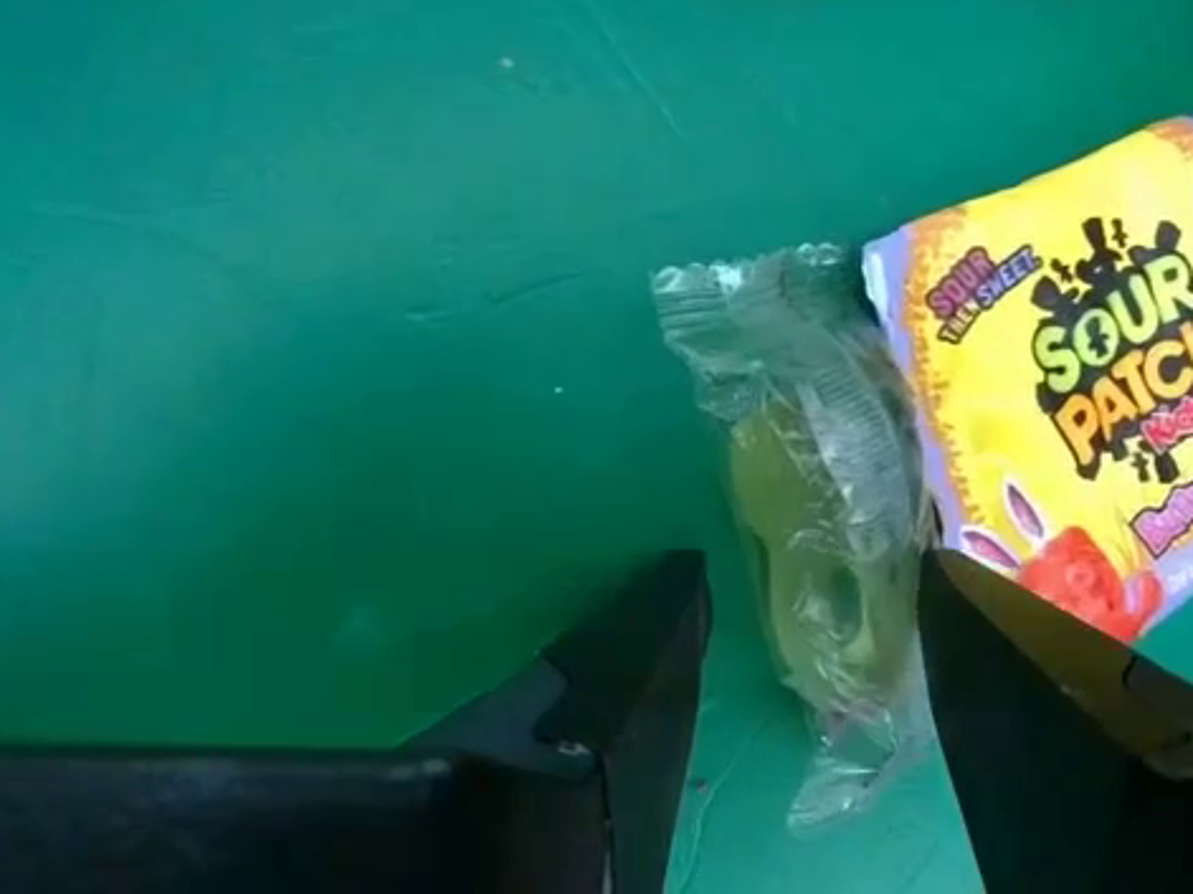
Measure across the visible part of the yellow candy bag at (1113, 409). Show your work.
Actual span ≈ 7.1 cm
Endpoints: (1041, 176), (1174, 607)
Apparent span = sqrt((1174 - 1041)^2 + (607 - 176)^2) = 451 px
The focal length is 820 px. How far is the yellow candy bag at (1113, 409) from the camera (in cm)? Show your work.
Distance from the camera = focal length * actual span / apparent span = 820 * 7.1 / 451 = 12.9 cm
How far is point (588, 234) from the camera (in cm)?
10.1
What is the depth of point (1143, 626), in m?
0.128
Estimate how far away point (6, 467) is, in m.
0.079
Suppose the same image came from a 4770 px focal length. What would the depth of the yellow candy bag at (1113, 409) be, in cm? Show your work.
Distance from the camera = focal length * actual span / apparent span = 4770 * 7.1 / 451 = 75.1 cm
